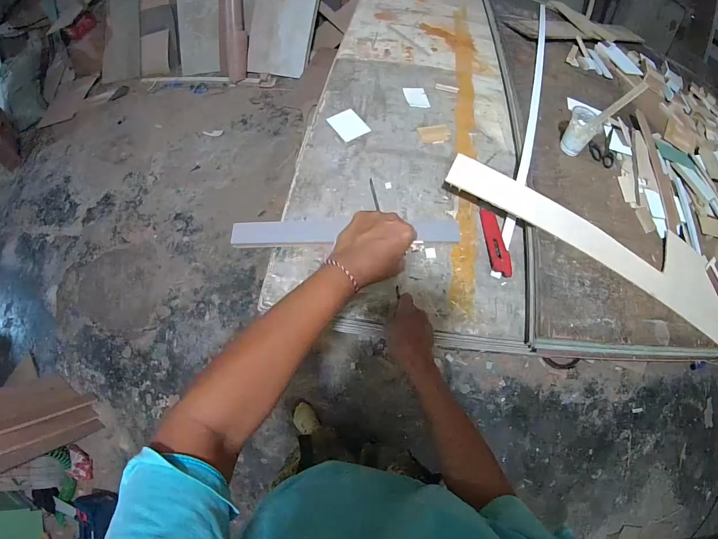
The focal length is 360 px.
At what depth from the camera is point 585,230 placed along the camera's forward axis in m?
0.541

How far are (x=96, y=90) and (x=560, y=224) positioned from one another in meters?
3.048

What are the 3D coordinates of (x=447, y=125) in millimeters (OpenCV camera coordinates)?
(188, -304, 696)

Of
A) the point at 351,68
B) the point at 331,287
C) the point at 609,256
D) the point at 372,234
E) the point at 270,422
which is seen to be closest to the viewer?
the point at 331,287

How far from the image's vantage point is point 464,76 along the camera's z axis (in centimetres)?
76.1

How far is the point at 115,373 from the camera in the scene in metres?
1.242

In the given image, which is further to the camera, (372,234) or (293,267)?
(293,267)

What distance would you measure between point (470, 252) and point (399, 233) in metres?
0.264

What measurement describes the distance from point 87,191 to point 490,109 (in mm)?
2115

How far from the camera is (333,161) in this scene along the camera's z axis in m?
0.663

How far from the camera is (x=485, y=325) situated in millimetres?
541

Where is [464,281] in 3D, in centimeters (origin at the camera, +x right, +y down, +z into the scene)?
(17.4, 1.9, 57.0)

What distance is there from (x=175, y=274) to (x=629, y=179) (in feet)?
5.396

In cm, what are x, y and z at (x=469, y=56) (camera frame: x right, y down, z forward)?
(29.5, -56.9, 79.4)

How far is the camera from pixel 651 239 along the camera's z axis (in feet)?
1.749

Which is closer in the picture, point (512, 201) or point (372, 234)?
point (372, 234)

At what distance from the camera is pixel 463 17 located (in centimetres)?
88.2

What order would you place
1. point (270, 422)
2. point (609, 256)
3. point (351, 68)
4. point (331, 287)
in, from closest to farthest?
point (331, 287) < point (609, 256) < point (351, 68) < point (270, 422)

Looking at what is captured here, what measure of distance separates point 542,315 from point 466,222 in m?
0.214

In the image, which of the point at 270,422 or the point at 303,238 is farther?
the point at 270,422

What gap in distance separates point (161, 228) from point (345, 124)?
126.0cm

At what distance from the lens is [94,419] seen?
1.140 meters

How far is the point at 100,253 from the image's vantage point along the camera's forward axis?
1472mm
